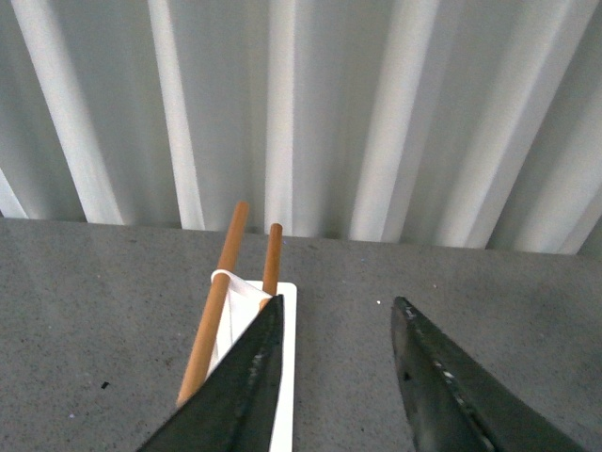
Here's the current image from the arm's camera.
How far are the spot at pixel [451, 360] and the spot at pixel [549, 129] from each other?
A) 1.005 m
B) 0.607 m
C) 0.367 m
B)
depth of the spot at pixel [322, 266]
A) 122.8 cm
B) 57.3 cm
B)
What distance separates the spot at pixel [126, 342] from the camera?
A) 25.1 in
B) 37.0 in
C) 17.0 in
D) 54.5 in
C)
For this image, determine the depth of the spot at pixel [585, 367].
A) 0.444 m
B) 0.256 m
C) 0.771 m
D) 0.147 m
A)
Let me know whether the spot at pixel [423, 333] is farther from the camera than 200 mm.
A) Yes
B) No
B)
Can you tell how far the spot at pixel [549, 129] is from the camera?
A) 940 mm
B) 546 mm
B)
